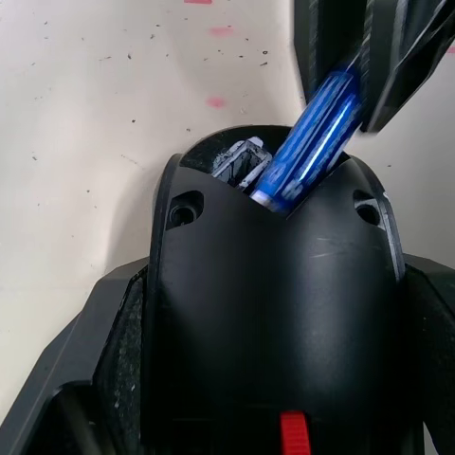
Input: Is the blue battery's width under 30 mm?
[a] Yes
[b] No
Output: [a] Yes
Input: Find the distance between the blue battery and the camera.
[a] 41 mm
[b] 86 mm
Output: [b] 86 mm
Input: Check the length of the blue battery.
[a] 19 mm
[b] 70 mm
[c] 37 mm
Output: [c] 37 mm
